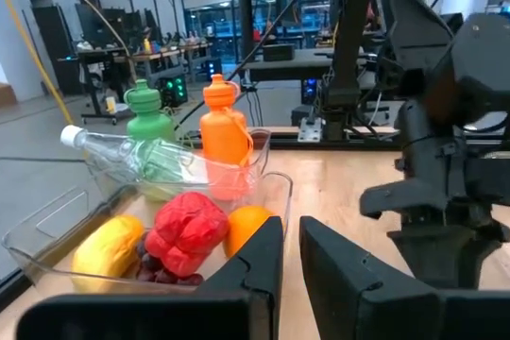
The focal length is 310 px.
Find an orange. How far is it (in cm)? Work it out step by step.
Location: (248, 217)
Opposite edges: (224, 242), (260, 206)
Size in pixels = √((260 - 224)² + (242 - 206)²) = 51 px
Real size ≈ 5.8 cm
Distance = focal length × real size / size in pixels = 310 × 5.8 / 51 = 35.3 cm
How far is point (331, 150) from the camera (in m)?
0.712
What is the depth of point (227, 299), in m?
0.035
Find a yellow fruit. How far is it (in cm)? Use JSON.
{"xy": [105, 256], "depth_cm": 33.8}
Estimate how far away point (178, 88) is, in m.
4.835
